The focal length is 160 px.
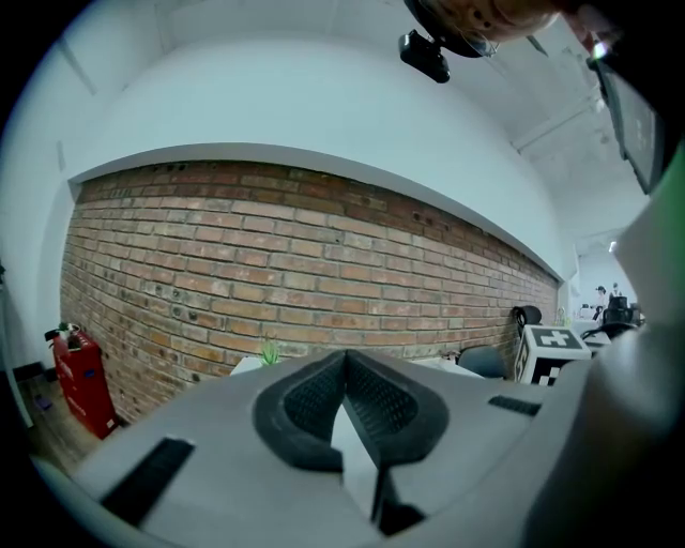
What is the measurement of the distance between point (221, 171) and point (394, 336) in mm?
950

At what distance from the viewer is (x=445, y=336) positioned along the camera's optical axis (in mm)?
649

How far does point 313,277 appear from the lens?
1.769 ft

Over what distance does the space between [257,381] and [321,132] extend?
65.6cm

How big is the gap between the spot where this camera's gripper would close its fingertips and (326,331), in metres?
0.451

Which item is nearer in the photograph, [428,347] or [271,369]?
[271,369]

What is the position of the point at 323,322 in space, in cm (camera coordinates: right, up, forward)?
(-6.6, -17.0, 53.2)

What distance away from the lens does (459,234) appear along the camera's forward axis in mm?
727

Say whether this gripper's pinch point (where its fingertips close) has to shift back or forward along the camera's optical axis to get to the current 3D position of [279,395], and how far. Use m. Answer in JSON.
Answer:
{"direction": "back", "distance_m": 0.056}

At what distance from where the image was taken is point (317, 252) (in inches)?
21.69

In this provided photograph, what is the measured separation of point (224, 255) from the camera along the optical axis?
476mm

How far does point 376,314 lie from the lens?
1.898ft

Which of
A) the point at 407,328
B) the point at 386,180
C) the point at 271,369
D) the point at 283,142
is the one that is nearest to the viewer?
the point at 271,369

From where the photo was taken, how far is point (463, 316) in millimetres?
687

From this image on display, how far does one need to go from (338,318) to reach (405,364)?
0.476 metres

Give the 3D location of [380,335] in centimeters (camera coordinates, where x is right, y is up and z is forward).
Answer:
(14.0, -23.6, 57.5)

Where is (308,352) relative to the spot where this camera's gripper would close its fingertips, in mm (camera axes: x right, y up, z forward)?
(-125, -219, 399)

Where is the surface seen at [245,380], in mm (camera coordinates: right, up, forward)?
(-46, -51, 61)

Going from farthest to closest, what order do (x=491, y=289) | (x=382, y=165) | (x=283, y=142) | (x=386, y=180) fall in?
(x=491, y=289) → (x=386, y=180) → (x=382, y=165) → (x=283, y=142)

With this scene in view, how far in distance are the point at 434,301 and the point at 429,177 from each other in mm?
517

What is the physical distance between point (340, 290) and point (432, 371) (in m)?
0.488

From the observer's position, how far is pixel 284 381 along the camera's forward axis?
64 mm

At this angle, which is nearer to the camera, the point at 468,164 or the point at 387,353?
the point at 387,353

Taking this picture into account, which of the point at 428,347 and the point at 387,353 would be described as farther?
the point at 428,347

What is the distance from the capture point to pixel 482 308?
0.730m

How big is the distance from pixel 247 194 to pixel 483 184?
1137mm

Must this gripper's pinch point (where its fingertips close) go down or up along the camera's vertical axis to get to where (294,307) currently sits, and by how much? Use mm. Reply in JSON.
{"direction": "down", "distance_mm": 63}
